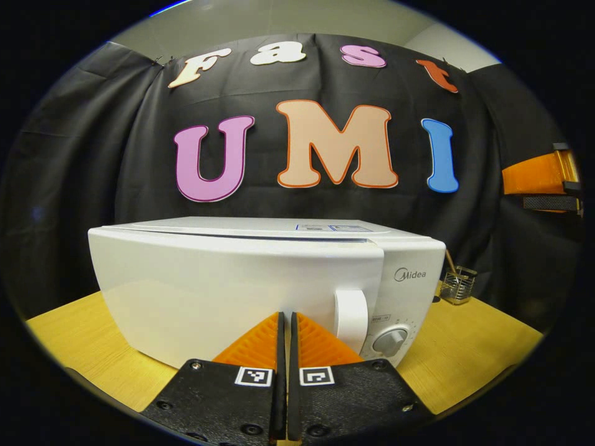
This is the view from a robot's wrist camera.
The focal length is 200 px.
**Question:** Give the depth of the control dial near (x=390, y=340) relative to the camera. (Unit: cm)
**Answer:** 14 centimeters.

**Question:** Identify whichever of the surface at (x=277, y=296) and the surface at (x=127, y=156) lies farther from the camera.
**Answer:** The surface at (x=127, y=156).

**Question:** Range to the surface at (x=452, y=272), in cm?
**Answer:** 42 centimeters.

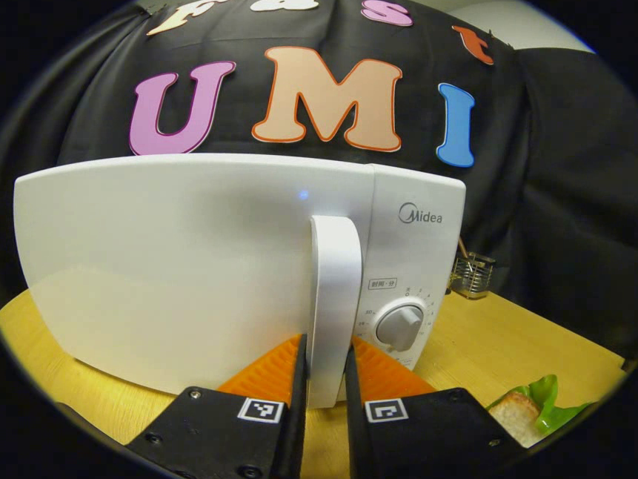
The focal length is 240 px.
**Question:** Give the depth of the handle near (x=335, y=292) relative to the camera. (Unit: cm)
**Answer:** 10 centimeters.

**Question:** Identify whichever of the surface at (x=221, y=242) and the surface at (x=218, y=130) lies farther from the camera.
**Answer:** The surface at (x=218, y=130).

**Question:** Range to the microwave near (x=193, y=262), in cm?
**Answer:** 12 centimeters.

